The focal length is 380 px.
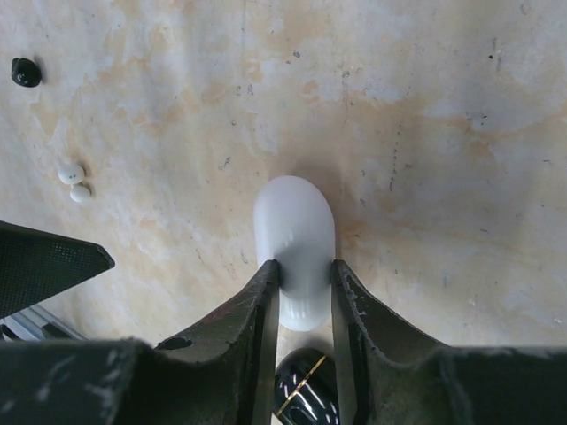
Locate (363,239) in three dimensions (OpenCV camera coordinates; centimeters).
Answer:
(3.3, 1.1, 15.3)

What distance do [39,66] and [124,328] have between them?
219 millimetres

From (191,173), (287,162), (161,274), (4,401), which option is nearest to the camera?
(4,401)

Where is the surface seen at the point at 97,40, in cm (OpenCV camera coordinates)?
(-10.3, -9.6, 22.2)

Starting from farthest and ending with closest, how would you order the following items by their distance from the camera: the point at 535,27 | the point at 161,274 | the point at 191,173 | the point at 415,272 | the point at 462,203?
the point at 161,274 → the point at 191,173 → the point at 415,272 → the point at 462,203 → the point at 535,27

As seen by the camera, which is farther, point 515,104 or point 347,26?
point 347,26

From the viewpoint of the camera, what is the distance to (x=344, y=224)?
156mm

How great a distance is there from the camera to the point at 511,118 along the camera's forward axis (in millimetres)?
105

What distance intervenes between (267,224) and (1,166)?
37.5cm

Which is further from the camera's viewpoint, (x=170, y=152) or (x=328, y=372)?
(x=170, y=152)

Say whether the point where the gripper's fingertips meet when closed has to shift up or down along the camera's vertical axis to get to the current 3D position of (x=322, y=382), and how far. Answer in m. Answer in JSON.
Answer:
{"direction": "down", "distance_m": 0.057}

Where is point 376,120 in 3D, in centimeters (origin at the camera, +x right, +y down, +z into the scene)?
(3.3, -3.2, 13.2)

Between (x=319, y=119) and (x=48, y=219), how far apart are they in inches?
12.85

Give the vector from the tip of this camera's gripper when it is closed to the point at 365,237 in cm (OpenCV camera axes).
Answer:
(2.4, -1.1, 0.3)

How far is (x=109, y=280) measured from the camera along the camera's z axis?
1.100 feet

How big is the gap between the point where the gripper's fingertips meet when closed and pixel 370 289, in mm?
31

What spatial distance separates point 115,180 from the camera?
26.5cm

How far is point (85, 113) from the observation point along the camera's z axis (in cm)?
25.9

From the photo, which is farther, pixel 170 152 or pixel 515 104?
pixel 170 152

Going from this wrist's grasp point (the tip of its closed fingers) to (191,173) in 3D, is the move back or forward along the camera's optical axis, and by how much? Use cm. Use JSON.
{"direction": "forward", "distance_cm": 6.1}

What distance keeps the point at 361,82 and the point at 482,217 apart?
0.06 m

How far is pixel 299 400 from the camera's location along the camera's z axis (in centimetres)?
18.0

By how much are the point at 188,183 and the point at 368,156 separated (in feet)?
0.37

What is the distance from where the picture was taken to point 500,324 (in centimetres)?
12.8

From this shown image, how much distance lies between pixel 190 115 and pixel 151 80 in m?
0.03

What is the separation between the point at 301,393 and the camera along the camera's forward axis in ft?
0.58

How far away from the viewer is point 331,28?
13.1 centimetres
